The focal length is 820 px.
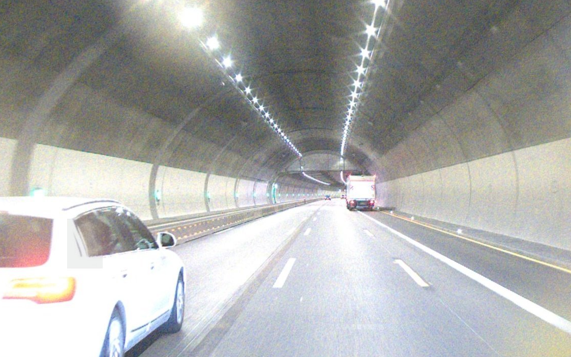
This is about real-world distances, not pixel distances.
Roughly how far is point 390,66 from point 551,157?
13.8 m

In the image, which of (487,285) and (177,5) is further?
(177,5)

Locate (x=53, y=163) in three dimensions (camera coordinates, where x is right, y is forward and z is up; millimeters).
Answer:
(-8243, 30101, 508)

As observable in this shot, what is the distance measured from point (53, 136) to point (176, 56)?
21.7 ft

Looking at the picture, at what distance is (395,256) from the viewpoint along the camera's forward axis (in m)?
21.4

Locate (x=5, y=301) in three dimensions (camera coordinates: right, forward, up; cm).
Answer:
(-152, 461, -64)

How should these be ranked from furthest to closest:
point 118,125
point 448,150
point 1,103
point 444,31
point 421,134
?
point 421,134 → point 448,150 → point 118,125 → point 444,31 → point 1,103

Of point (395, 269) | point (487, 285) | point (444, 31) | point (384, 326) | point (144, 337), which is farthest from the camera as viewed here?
point (444, 31)

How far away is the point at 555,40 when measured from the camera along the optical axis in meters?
19.4

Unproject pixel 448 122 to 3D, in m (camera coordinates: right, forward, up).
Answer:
(7.73, 38.50, 2.54)

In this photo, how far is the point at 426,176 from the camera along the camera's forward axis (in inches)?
2231

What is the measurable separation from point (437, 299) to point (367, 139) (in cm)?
6641

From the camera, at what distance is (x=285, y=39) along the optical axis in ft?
121

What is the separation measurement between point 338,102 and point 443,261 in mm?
40581

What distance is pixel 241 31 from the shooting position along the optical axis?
34020 millimetres

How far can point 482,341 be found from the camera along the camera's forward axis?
869cm

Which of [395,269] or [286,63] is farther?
[286,63]

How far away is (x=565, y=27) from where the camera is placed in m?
18.2

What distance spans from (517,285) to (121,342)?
369 inches

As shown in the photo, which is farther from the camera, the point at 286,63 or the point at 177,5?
the point at 286,63

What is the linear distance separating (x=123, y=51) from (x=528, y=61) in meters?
14.0

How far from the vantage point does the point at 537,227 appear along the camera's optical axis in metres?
25.8

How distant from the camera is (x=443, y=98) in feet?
117
